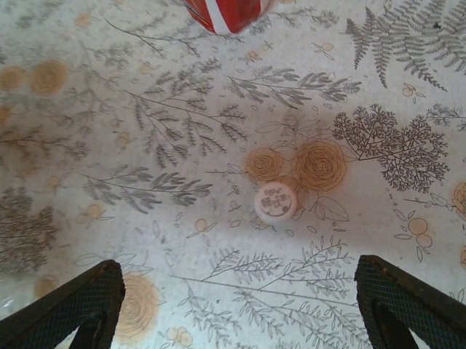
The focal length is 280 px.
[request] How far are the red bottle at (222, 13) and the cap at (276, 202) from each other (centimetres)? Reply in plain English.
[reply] Measured in 3D, the distance from the red bottle to the cap is 15.4 centimeters.
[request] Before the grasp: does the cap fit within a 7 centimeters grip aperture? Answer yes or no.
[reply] Yes
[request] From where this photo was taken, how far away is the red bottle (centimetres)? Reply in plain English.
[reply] The red bottle is at a depth of 22.2 centimeters.
